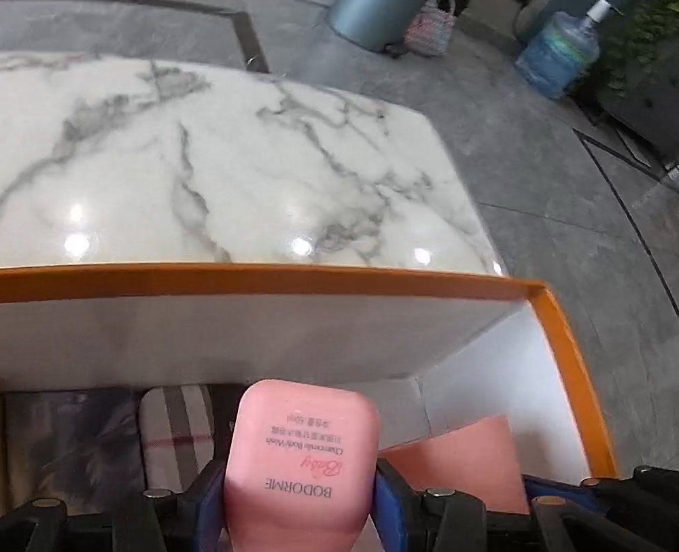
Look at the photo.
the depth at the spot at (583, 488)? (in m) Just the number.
0.170
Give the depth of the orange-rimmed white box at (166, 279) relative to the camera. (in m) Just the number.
0.141
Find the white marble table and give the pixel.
(98, 170)
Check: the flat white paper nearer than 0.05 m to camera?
Not found
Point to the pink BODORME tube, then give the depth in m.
(302, 483), 0.124 m
